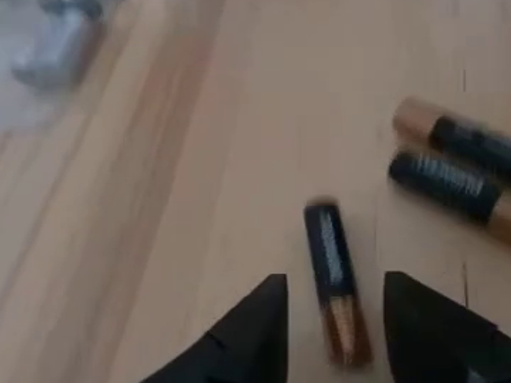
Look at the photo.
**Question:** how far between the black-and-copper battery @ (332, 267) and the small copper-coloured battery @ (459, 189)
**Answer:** approximately 3.9 cm

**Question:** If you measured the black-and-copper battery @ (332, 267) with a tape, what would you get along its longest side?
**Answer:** approximately 4.6 cm

